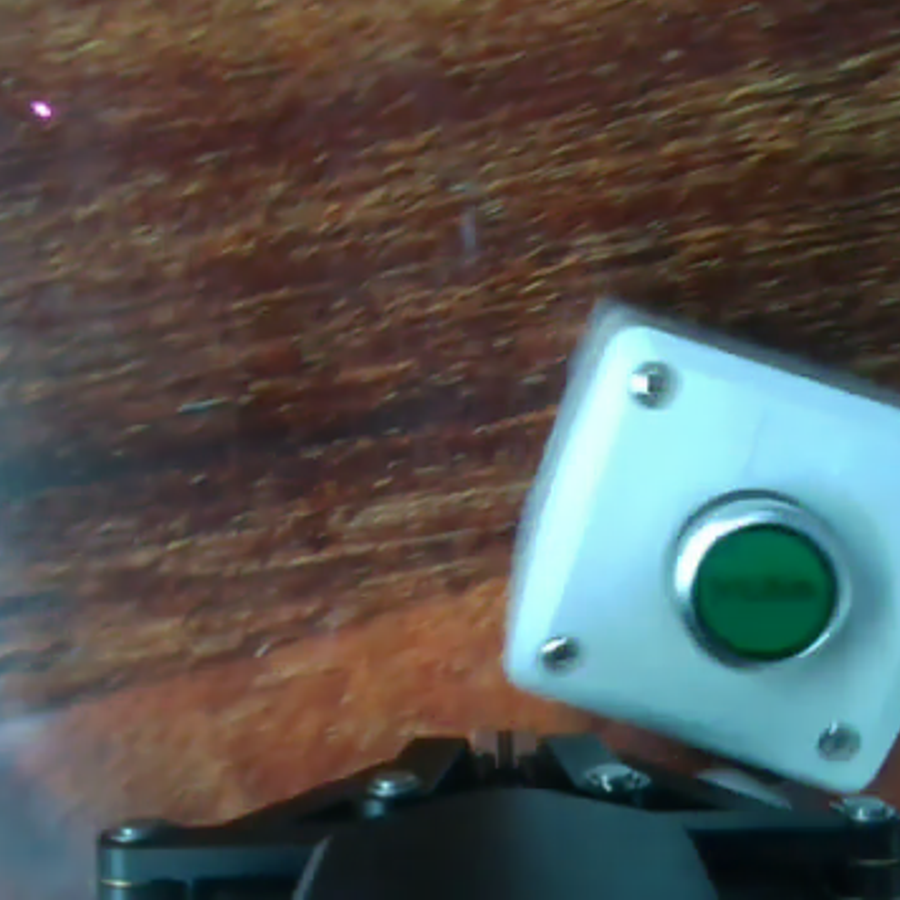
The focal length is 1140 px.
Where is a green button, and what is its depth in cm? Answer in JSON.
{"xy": [764, 580], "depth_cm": 18.6}
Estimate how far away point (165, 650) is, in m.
0.280
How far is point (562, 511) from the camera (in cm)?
19.7
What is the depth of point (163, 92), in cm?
25.4
